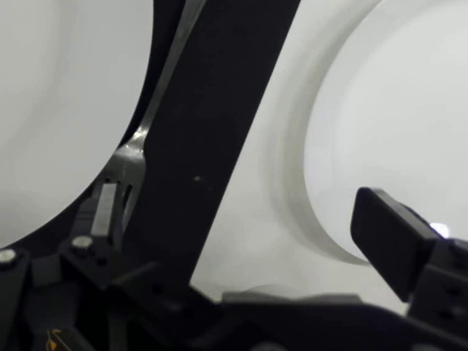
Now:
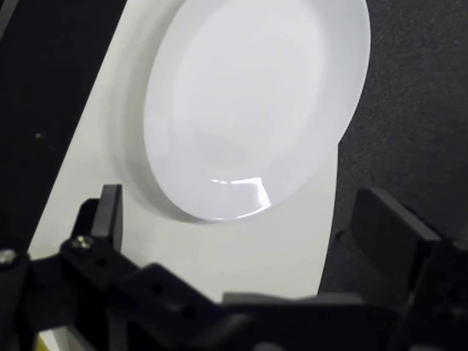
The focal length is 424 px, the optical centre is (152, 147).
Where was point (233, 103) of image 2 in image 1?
[414, 135]
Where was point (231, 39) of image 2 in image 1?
[409, 65]
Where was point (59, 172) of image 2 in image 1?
[218, 212]
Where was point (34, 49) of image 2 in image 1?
[194, 99]
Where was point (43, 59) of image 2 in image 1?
[202, 107]
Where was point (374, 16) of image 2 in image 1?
out of view
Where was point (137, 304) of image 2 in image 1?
on the gripper
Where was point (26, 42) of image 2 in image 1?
[186, 93]
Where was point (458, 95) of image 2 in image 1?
out of view
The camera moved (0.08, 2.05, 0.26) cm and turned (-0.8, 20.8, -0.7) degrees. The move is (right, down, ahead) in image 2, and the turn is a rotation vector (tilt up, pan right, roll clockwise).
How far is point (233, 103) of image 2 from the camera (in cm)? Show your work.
Match in image 1: (414, 135)
Lens distortion: small
Without the rotation = (414, 135) rotated by (0.8, -20.8, 0.7) degrees = (234, 133)
Parallax in y = 133 − 103 = 30 px
Pixels from centre = 133 − 147 = -14 px
Depth = (focal length × move down − pixels from centre × move ahead) ÷ parallax = (424 × 2.05 − (-14) × 0.26) ÷ 30 = (869.2 − (-3.64)) ÷ 30 = 872.84 ÷ 30 = 29.1 cm
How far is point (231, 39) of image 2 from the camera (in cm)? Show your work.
Match in image 1: (409, 65)
Lens distortion: small
Without the rotation = (409, 65) rotated by (0.8, -20.8, 0.7) degrees = (231, 72)
Parallax in y = 72 − 39 = 33 px
Pixels from centre = 72 − 147 = -75 px
Depth = (focal length × move down − pixels from centre × move ahead) ÷ parallax = (424 × 2.05 − (-75) × 0.26) ÷ 33 = (869.2 − (-19.5)) ÷ 33 = 888.7 ÷ 33 = 26.9 cm
